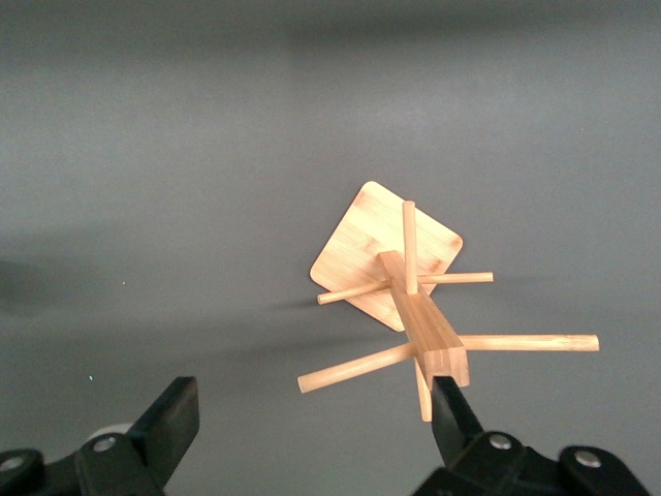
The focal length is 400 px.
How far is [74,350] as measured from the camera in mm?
600

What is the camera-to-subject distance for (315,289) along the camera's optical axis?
583mm

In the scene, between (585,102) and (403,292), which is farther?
(585,102)

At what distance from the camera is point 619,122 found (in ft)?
1.787

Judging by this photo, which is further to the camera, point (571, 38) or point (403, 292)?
point (571, 38)

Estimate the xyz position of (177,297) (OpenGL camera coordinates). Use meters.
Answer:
(-0.230, -0.070, -0.586)

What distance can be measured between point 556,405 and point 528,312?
0.155 meters

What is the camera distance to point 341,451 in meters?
0.617

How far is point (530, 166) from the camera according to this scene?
0.555 meters

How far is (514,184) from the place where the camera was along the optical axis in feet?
1.831

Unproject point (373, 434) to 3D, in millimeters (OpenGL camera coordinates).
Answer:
(61, -284, -612)

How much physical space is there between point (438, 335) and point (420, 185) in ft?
1.111

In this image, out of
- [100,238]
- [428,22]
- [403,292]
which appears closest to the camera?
[403,292]

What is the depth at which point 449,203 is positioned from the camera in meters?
0.563

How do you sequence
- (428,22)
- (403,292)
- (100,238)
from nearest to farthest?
(403,292) < (428,22) < (100,238)

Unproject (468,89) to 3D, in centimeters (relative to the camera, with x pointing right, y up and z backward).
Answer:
(18.4, 21.8, -54.2)

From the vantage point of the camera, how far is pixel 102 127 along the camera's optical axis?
0.555 m

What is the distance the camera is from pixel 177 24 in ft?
1.757

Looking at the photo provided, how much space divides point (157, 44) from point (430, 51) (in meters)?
0.370

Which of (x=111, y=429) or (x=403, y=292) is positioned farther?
(x=111, y=429)

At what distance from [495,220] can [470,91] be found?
18.1cm

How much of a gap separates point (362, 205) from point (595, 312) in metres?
0.378

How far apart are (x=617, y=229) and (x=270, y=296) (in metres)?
0.506
